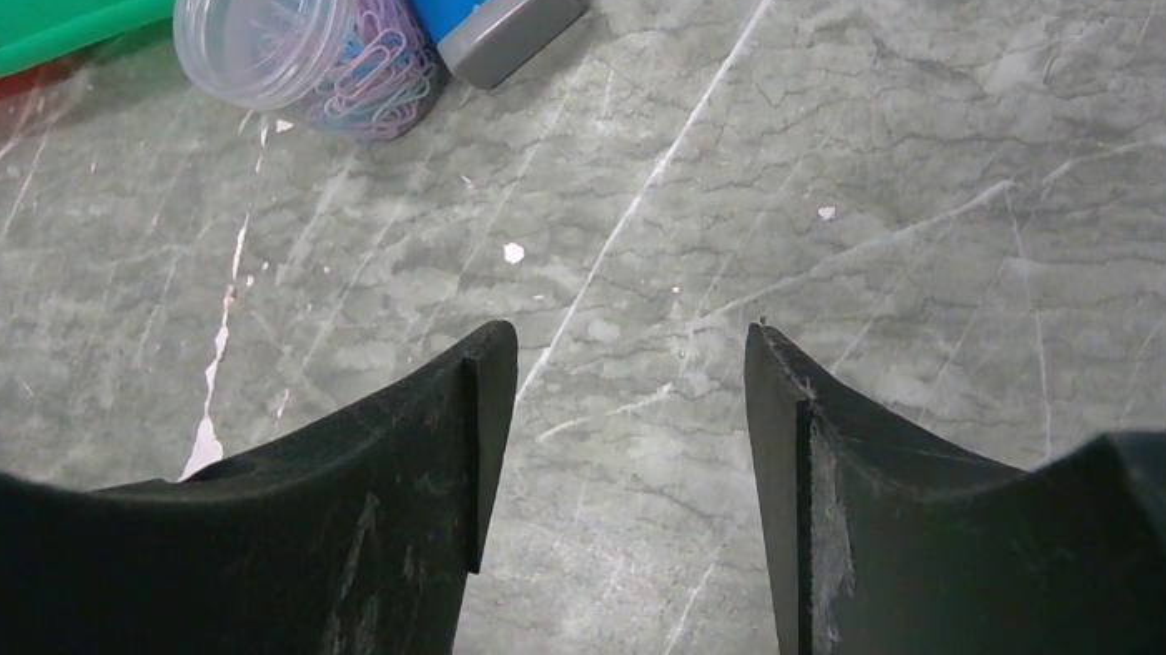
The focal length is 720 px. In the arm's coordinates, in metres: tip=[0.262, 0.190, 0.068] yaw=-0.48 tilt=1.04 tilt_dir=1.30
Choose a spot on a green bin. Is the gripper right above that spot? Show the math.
Green bin: pixel (24, 10)
Going straight down, the gripper lands at: (709, 346)
Error right in the picture ≈ -0.247 m
Error up in the picture ≈ 0.122 m
Picture right, in the arm's axes = (cos(yaw), sin(yaw)) = (cos(-0.48), sin(-0.48)) = (0.887, -0.462)
Picture up, in the arm's axes = (-sin(yaw), cos(yaw)) = (0.462, 0.887)
Move = error right × picture right + error up × picture up = -0.247 × (0.887, -0.462) + 0.122 × (0.462, 0.887) = (-0.163, 0.222) m
Target = tip + move = (0.262, 0.190) + (-0.163, 0.222) = (0.099, 0.412) m
Length of the move = √((-0.163)² + 0.222²) = 0.275 m
Lined up (within 0.02 m)? 0.275 ≥ 0.02, so no
